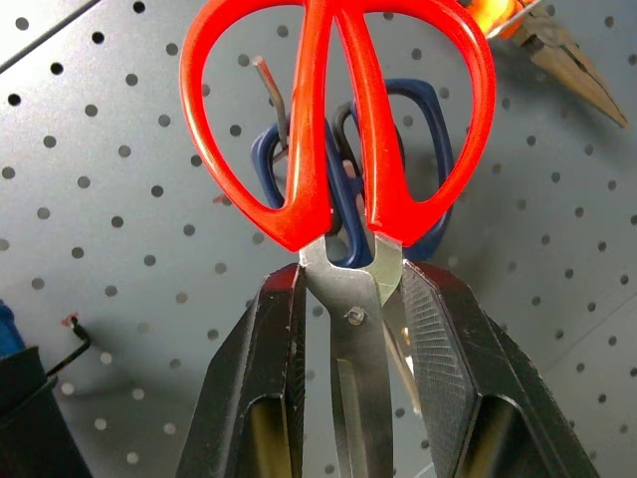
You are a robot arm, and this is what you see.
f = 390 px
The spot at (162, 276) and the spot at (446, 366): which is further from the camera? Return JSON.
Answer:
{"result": "spot at (162, 276)"}
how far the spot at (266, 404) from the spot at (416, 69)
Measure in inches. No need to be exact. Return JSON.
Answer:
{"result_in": 7}
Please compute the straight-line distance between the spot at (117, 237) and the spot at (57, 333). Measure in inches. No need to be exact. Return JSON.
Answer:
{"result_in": 2}
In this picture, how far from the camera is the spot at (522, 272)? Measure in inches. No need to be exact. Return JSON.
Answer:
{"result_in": 8}
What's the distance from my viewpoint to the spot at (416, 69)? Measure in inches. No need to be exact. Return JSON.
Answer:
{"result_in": 8}
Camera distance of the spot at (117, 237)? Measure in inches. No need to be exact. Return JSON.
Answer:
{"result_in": 8}
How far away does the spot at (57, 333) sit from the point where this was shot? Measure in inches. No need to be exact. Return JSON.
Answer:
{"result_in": 8}
